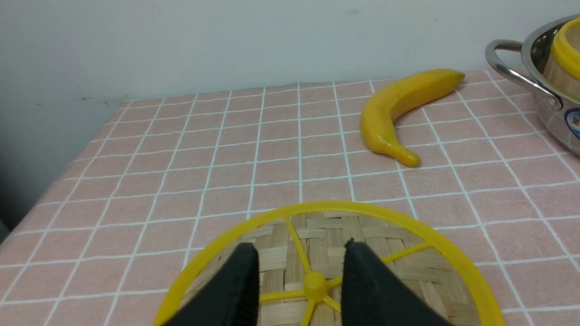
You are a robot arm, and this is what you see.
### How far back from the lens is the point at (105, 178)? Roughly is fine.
From where the picture was taken, the point at (105, 178) is about 17 in away.

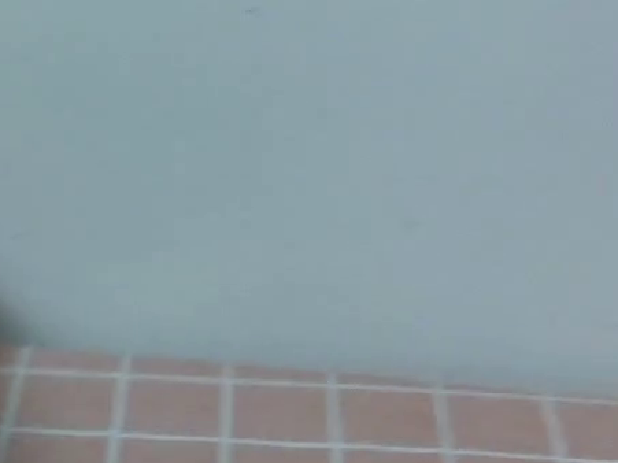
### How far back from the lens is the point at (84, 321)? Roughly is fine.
From where the picture was taken, the point at (84, 321) is about 21 in away.

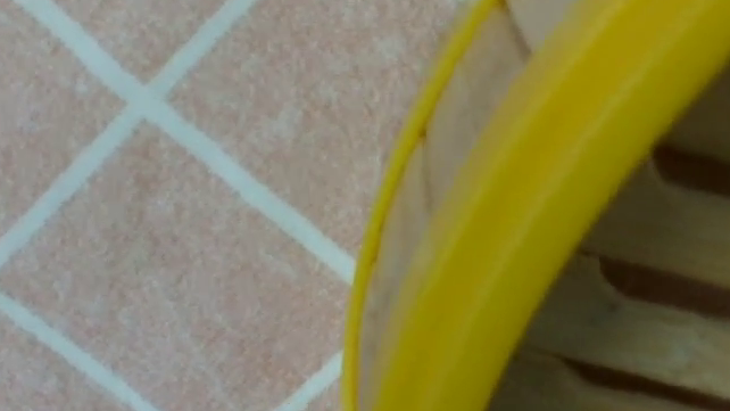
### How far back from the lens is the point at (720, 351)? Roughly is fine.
From where the picture was taken, the point at (720, 351) is about 5 in away.

